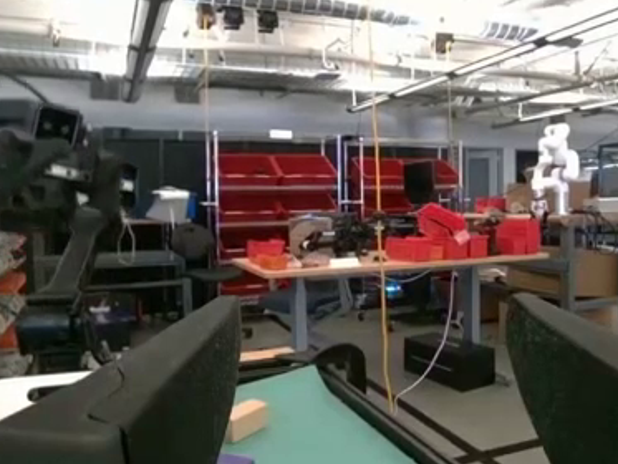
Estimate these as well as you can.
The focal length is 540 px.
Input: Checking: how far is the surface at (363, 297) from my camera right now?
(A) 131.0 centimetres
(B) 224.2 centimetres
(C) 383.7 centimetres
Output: (C)
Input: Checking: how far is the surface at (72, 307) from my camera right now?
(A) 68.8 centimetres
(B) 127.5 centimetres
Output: (A)
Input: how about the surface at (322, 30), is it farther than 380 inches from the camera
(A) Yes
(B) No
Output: (B)
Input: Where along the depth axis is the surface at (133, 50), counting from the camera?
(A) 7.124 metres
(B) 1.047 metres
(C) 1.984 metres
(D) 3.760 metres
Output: (D)
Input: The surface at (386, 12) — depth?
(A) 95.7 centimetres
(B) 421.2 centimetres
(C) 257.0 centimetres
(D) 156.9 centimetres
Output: (B)
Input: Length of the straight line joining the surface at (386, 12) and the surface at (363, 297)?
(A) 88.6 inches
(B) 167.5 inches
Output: (A)
